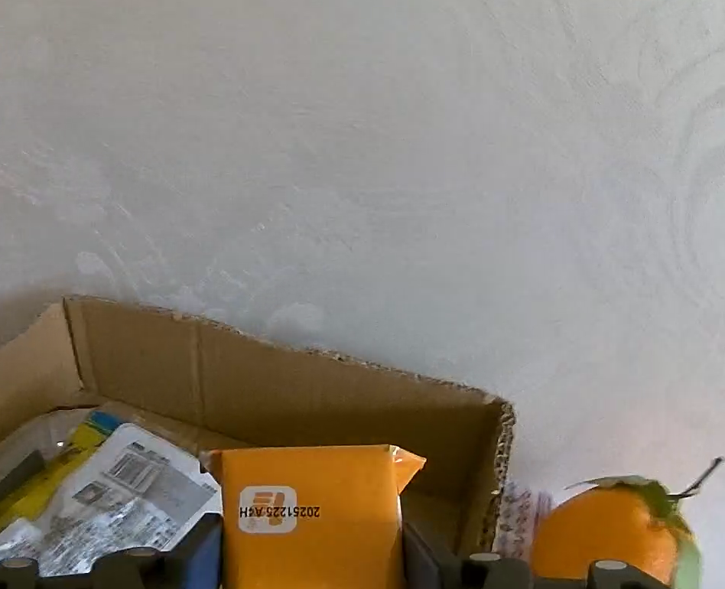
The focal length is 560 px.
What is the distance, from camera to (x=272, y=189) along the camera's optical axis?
0.262m

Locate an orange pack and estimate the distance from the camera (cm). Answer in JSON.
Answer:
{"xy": [313, 538], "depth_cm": 12.1}

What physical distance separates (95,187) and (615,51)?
26.1cm

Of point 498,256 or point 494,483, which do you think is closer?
point 494,483

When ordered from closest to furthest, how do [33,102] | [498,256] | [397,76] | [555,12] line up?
[555,12], [397,76], [498,256], [33,102]

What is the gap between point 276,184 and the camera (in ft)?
0.857

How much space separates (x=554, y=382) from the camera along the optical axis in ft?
0.875

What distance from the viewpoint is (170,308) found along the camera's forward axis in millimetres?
307

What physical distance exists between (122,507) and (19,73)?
0.799 feet

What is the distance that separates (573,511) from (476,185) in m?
0.146

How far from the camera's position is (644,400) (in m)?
0.257

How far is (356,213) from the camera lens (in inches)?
10.13

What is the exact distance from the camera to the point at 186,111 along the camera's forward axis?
255mm

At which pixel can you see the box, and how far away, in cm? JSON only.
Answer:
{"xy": [137, 347], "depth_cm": 29.1}

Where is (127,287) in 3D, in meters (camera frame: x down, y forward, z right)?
(-0.007, 0.308, -0.134)

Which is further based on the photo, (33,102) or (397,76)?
(33,102)

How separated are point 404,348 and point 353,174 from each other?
0.291 ft

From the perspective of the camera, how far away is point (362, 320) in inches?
11.02

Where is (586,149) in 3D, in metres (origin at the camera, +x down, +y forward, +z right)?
(-0.063, 0.219, 0.092)
